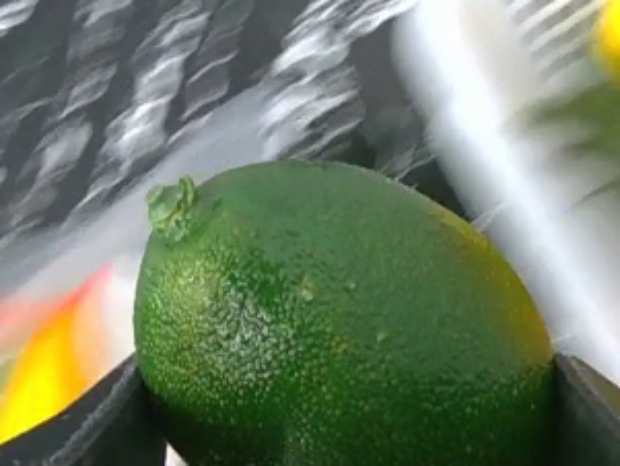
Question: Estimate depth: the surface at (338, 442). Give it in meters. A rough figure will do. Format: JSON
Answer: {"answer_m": 0.11}

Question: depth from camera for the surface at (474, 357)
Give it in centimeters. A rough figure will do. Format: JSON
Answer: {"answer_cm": 11}

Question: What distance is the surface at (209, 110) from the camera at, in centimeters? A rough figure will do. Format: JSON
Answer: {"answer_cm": 49}

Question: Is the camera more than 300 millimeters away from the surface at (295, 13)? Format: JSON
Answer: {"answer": true}

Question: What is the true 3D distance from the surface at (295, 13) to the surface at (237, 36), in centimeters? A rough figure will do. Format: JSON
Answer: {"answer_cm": 4}

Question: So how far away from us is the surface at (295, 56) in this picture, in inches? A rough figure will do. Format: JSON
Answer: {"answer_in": 19}

